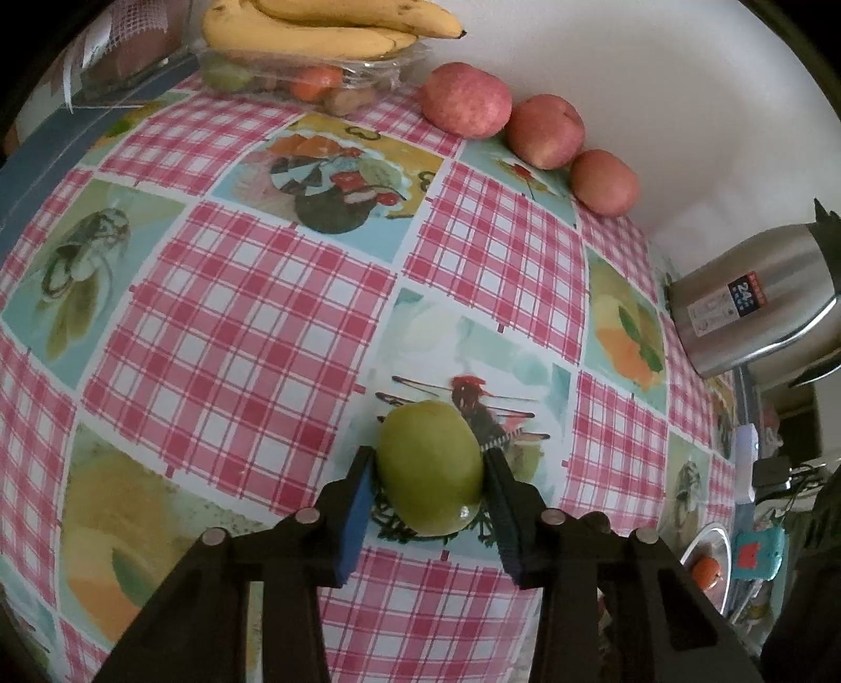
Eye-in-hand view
[request] At what distance from the camera does the green fruit at (430, 465) appear? Roughly is fine. Spell it out.
[reply] one hundred millimetres
[request] the green fruit at (430, 465) how wide
Roughly is fine. Spell it out.
[reply] thirty-five millimetres
